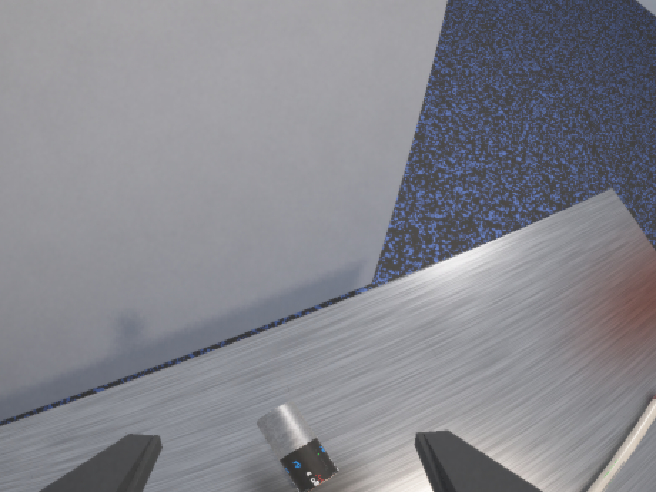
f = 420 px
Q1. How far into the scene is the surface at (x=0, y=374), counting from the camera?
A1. 752 millimeters

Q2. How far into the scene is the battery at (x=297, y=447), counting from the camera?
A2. 207 millimeters

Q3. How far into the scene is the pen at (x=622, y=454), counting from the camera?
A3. 217 millimeters

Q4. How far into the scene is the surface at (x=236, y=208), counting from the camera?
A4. 684 millimeters

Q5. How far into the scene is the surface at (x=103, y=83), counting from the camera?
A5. 387 millimeters

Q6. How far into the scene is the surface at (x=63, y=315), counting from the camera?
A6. 698 millimeters

